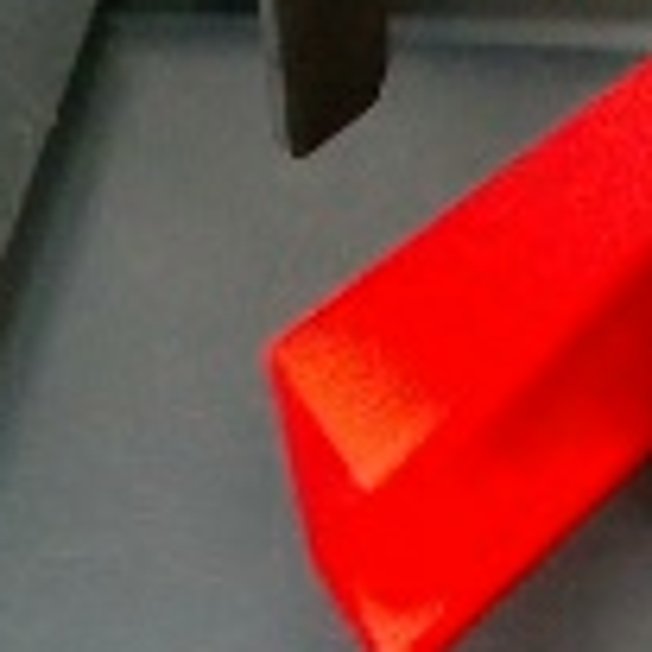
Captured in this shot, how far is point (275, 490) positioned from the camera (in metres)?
0.16

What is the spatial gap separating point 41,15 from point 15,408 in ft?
0.21

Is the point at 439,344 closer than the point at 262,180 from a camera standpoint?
Yes

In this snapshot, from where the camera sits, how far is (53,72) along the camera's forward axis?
210mm

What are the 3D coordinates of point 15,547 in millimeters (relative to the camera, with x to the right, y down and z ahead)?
(-49, 27, 164)

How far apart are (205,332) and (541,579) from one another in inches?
2.77

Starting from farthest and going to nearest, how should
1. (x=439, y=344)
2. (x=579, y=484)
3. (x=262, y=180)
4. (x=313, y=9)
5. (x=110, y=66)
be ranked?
(x=110, y=66)
(x=262, y=180)
(x=313, y=9)
(x=579, y=484)
(x=439, y=344)

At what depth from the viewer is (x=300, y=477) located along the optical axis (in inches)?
5.38

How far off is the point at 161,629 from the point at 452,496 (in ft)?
0.16

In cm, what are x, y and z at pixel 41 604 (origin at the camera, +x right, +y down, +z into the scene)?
(-4.4, 3.3, 15.7)

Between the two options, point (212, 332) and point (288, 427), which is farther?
point (212, 332)

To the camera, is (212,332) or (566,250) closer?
(566,250)

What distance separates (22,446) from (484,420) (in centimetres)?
8.7

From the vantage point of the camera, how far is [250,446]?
0.17 meters

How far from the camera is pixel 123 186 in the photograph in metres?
0.21

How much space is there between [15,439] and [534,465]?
3.53 inches

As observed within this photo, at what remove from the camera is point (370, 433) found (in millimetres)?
118

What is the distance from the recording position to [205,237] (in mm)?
196

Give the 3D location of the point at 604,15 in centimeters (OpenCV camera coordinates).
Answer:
(6.0, -5.0, 21.6)

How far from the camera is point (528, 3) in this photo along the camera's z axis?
0.725 ft

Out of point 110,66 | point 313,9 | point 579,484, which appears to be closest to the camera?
point 579,484

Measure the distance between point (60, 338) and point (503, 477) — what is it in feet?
0.29

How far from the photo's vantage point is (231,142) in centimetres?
21.0
